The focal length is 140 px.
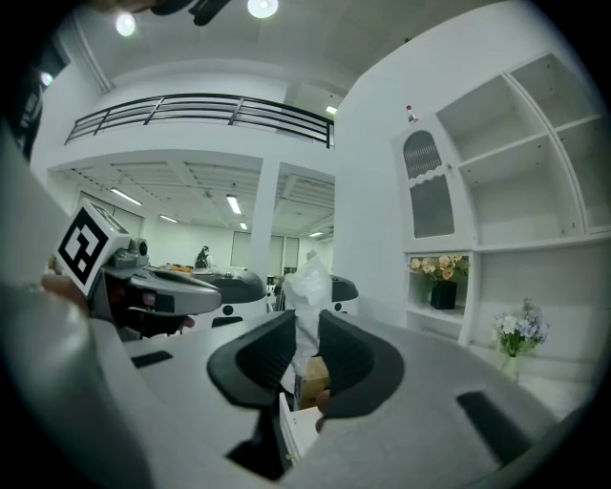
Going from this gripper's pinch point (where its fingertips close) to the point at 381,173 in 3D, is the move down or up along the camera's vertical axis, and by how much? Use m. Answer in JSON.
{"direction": "up", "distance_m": 0.631}

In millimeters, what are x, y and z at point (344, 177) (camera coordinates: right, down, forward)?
(481, -800, 1726)

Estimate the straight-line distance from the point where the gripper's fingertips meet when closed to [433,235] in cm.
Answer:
64.1

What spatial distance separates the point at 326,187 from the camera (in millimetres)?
2784

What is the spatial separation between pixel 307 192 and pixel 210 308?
3072mm

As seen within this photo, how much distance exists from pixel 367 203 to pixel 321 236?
5.212 meters

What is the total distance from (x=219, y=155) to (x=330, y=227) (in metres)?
4.533

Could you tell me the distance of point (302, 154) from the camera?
178.6 centimetres

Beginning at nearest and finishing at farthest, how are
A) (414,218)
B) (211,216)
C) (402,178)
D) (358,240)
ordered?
(414,218), (402,178), (358,240), (211,216)

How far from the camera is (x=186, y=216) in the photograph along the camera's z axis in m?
4.691

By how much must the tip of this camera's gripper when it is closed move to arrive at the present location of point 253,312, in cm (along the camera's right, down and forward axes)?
(-29.5, 36.5, 63.3)

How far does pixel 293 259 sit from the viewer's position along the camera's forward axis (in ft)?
21.620

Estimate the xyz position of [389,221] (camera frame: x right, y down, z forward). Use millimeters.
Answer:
(637, -141, 1005)

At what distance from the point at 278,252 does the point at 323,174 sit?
16.444ft

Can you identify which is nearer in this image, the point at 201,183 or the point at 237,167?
the point at 237,167

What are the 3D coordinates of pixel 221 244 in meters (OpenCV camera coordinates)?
(-3.808, 0.200, 5.850)

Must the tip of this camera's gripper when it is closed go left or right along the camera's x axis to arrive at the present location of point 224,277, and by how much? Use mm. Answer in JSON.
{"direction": "left", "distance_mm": 436}

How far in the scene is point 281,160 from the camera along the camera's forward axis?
1.688 m

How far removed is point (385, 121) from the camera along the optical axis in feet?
3.353

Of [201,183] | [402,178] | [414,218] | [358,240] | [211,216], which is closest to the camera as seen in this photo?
[414,218]

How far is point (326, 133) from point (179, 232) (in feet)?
22.785

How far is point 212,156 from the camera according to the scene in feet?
4.987

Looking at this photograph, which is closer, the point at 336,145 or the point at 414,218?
the point at 414,218

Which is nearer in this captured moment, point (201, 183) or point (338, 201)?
point (338, 201)

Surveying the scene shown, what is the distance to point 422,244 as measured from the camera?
51.7 cm

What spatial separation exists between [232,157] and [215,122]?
89.7 cm

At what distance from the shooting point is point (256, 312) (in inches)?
29.69
